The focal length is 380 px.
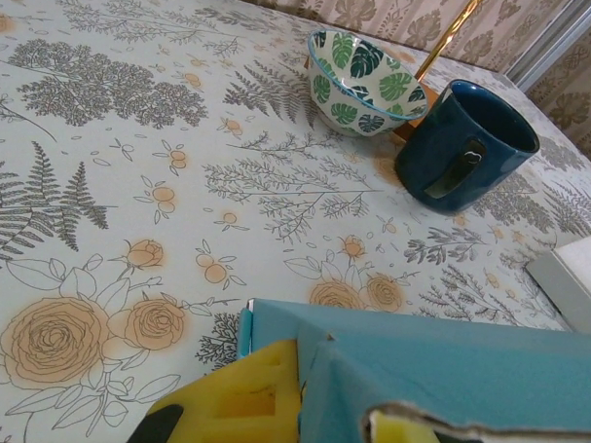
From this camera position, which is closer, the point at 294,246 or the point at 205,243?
the point at 205,243

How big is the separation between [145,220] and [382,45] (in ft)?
1.559

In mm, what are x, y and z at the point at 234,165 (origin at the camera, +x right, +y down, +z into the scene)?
(-44, -41, 274)

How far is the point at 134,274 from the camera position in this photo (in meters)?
0.195

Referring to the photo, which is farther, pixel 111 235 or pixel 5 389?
pixel 111 235

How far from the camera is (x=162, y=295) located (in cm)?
19.4

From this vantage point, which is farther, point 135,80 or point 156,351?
point 135,80

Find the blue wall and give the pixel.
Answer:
(448, 378)

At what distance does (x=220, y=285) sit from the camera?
0.211 meters

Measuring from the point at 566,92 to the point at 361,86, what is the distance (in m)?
0.547

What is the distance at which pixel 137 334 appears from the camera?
0.178m

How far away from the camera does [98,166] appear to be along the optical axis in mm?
226

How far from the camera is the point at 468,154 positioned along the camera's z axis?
0.270 metres

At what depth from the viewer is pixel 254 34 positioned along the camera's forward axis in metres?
0.410

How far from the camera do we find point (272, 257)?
238mm

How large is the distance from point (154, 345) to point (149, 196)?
0.092 metres

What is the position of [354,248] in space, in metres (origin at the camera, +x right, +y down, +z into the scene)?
(0.042, 0.020, 0.272)
